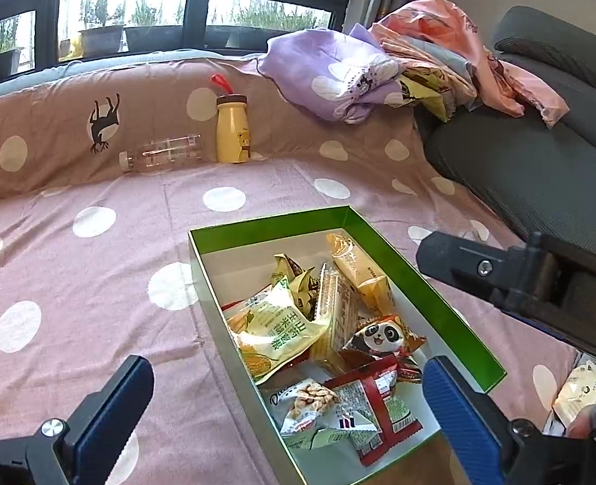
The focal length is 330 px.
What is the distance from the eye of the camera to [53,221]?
381 millimetres

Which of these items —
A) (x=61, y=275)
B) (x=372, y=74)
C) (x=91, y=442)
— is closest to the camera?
(x=91, y=442)

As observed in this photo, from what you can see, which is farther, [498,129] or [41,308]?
[498,129]

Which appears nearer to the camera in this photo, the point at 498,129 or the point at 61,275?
the point at 61,275

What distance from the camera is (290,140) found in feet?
2.22

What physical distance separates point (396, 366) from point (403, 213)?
382 millimetres

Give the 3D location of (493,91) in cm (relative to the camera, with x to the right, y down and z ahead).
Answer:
(49.0, -38.9, 64.5)

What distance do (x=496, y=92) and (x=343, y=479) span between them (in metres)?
0.86

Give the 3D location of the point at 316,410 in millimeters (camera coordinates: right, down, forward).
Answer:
(13, 115, 200)

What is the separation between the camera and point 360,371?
0.24m

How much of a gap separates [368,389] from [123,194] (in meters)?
0.45

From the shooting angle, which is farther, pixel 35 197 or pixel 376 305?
pixel 35 197

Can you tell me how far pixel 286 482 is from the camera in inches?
6.86

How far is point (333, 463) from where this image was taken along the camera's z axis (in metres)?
0.21

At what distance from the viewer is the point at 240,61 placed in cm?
63.8

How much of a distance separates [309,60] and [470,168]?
0.47m

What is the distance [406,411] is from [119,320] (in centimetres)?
28.6

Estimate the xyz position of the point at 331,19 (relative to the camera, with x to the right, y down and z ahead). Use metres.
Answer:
(0.158, -1.044, 1.249)

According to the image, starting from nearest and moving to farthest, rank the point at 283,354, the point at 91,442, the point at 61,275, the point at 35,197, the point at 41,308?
1. the point at 91,442
2. the point at 283,354
3. the point at 41,308
4. the point at 61,275
5. the point at 35,197

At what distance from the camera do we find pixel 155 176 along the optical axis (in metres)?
0.52

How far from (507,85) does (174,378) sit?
942 mm

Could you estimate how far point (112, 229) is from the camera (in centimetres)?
39.5

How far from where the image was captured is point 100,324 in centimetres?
28.0
